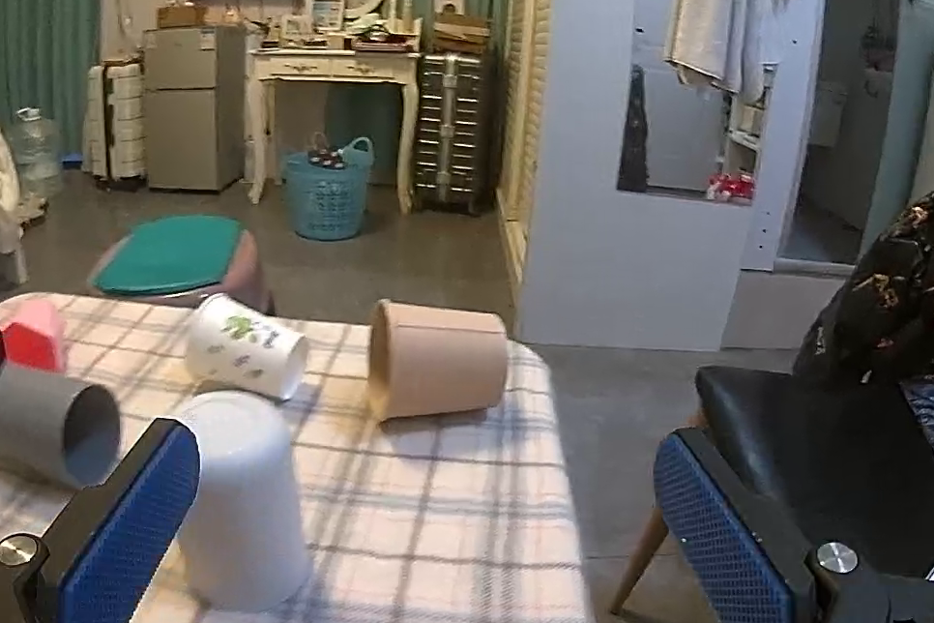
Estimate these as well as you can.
(1) Which way, left or right, should the view swing so the shot moves off the tan cup at pixel column 431, row 359 and onto the white cup at pixel column 248, row 350?
Solution: Left
(2) Scanning the image left to right, which of the tan cup at pixel column 431, row 359 or the white cup at pixel column 248, row 350 would the arm reach last?
Solution: The tan cup
(3) Would tapping the grey cup at pixel column 44, row 424 from the left move it closer to the middle of the image?
Solution: Yes
